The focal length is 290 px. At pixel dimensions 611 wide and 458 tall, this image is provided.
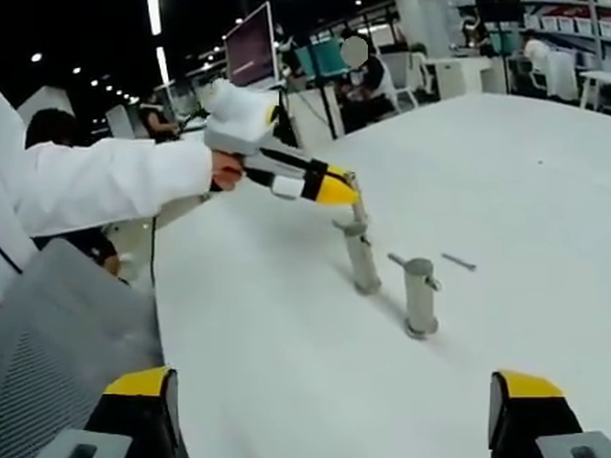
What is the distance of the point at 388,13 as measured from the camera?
3895 millimetres

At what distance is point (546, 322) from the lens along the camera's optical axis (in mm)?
163

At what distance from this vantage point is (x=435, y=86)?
3.066m

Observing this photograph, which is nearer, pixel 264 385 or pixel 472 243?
pixel 264 385

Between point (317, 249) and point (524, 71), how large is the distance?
451.7cm

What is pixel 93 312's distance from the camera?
252 mm

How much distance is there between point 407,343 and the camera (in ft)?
0.659

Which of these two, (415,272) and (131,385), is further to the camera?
(415,272)

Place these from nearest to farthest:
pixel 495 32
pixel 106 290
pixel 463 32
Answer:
pixel 106 290 < pixel 495 32 < pixel 463 32

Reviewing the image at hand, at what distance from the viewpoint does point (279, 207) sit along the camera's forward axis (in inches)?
18.64

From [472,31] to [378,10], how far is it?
5.490ft

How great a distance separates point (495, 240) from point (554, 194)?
0.147 m

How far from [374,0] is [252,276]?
5.436 metres

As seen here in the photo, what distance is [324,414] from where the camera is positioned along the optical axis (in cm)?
17.3

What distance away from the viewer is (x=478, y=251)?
0.255m

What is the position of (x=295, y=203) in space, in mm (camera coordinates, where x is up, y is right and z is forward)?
(41, -17, 473)

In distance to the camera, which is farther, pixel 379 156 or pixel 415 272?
pixel 379 156

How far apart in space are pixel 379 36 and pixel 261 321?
535.4 centimetres

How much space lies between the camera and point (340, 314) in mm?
248

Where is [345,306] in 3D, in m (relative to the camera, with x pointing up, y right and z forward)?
(-0.069, 0.035, 0.255)

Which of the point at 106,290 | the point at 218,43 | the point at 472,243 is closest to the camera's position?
the point at 472,243

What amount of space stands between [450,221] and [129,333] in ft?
1.287

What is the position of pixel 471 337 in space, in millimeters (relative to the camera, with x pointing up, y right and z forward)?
(-81, 124, 184)
